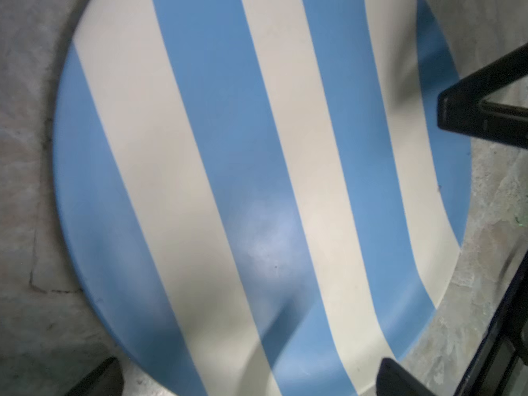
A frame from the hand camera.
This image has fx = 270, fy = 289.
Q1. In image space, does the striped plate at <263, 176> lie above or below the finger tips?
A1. The striped plate at <263, 176> appears above the finger tips in the picture.

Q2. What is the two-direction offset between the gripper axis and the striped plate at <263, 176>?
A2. Move the gripper 0.3 in right and 2.0 in up.

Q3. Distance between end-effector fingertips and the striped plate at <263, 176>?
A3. About 2.8 in from the striped plate at <263, 176>.

